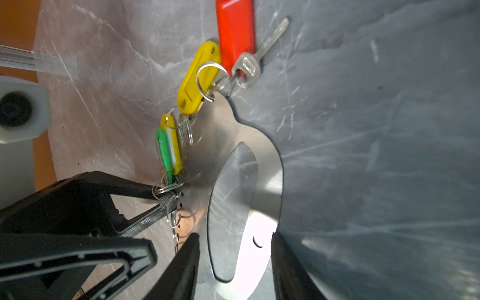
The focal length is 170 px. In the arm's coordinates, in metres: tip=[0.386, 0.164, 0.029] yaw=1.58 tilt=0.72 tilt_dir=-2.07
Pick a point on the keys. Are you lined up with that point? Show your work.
Keys: pixel (249, 69)
Spot straight below the gripper: (248, 226)
Offset right in the image ≈ 0.003 m
Offset up in the image ≈ 0.088 m
Image right, in the arm's axes = (cos(yaw), sin(yaw)) = (cos(1.58), sin(1.58)) = (-0.009, 1.000)
Image up, in the arm's axes = (-sin(yaw), cos(yaw)) = (-1.000, -0.009)
Move = offset right × image right + offset up × image up = 0.003 × (-0.009, 1.000) + 0.088 × (-1.000, -0.009) = (-0.088, 0.002) m
Target = tip + move = (0.386, 0.164) + (-0.088, 0.002) = (0.298, 0.166) m
Length of the move = √((-0.088)² + 0.002²) = 0.088 m
Lined up (within 0.02 m)? 0.088 ≥ 0.02, so no
